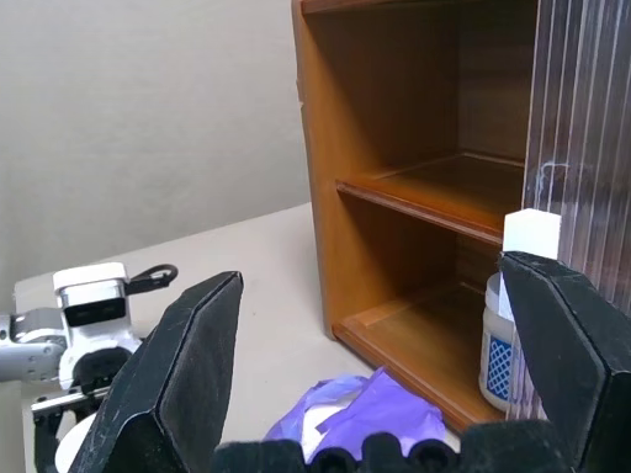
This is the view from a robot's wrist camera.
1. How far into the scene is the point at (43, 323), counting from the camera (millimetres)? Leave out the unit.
387
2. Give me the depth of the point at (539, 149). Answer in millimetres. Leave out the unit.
234
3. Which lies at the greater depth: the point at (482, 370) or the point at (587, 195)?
point at (482, 370)
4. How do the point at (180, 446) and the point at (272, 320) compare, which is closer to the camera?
point at (180, 446)
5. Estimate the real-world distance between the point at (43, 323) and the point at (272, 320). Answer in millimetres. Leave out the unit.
201
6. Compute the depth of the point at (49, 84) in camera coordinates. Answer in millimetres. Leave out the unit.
720
